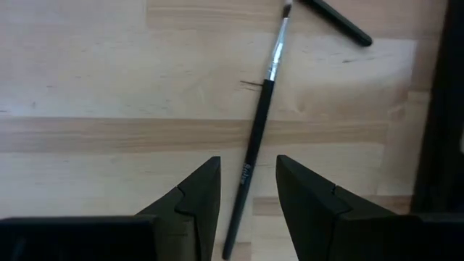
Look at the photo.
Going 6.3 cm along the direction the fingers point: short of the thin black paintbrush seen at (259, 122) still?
Nope
